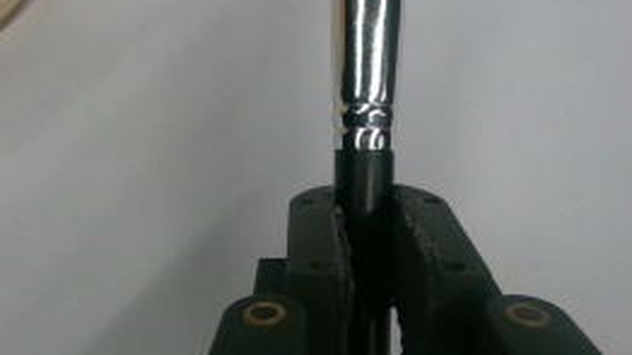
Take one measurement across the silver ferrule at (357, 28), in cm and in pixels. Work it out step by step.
Real span ≈ 1.0 cm
Edge pixels: (334, 28), (396, 28)
Span in pixels = 396 − 334 = 62 px
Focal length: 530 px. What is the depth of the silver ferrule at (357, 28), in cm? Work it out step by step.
Distance from the camera = focal length × real span / span in pixels = 530 × 1.0 / 62 = 8.5 cm
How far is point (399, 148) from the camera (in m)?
0.166
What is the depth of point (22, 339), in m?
0.147
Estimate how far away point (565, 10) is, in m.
0.180
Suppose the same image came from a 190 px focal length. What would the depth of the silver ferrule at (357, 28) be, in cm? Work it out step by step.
Distance from the camera = focal length × real span / span in pixels = 190 × 1.0 / 62 = 3.1 cm
